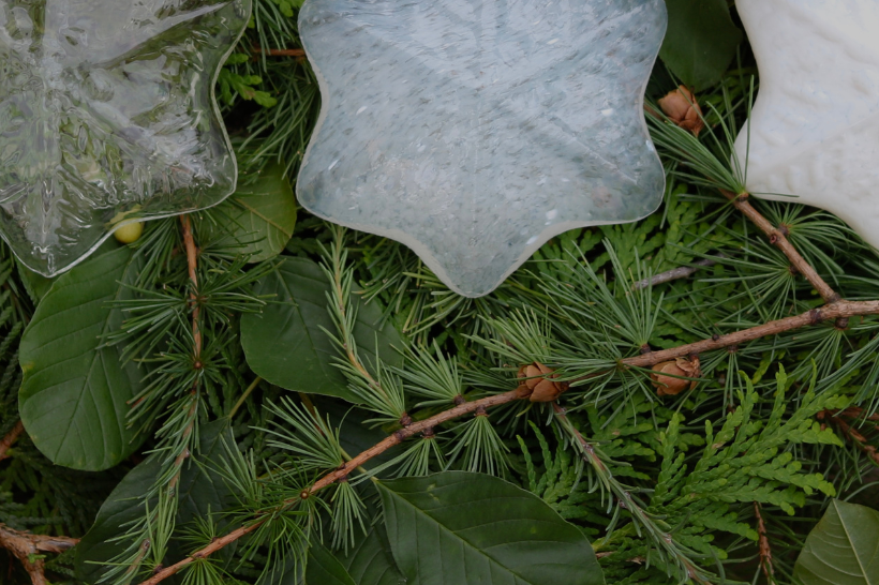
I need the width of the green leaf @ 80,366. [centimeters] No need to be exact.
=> about 3 cm
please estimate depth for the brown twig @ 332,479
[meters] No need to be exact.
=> about 0.33 m
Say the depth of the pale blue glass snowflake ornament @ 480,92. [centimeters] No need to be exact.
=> about 34 cm
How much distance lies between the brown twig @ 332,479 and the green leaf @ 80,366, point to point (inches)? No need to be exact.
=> about 3 in
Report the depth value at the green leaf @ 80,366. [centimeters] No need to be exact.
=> about 34 cm
